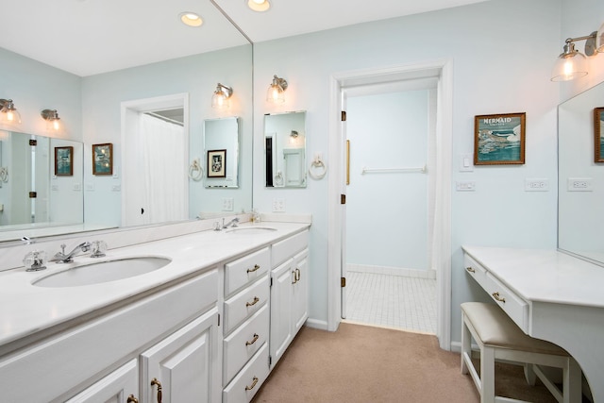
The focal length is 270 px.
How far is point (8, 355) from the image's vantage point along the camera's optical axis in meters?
0.50

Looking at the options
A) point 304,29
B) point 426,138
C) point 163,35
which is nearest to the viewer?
point 163,35

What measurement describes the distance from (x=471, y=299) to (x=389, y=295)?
1102mm

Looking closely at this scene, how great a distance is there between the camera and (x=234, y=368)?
1201 millimetres

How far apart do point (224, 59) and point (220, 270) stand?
5.65 ft

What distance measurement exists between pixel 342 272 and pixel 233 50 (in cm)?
208

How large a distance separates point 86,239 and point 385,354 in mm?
1886

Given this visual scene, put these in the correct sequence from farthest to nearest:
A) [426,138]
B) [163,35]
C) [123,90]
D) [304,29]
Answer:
1. [426,138]
2. [304,29]
3. [163,35]
4. [123,90]

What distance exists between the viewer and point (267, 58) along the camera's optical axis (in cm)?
240

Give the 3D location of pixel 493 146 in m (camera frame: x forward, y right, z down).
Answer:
(1.85, 1.30, -0.37)

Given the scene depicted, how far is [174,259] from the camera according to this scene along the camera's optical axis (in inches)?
42.6

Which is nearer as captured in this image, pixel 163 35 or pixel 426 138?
pixel 163 35

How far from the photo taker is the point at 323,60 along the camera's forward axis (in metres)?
2.23

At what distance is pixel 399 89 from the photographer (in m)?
2.48

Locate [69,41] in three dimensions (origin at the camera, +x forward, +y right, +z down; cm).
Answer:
(113, -97, -67)

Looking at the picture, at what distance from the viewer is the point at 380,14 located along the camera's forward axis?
80.1 inches

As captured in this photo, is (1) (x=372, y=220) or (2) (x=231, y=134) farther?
(1) (x=372, y=220)

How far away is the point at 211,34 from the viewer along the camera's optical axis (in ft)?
6.48

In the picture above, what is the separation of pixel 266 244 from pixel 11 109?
1136 mm

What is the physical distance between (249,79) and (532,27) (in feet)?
6.81

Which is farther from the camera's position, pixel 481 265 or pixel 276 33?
pixel 276 33

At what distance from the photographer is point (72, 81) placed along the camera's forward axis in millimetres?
1145

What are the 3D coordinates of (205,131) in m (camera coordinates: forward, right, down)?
(2.01, -0.71, -0.51)
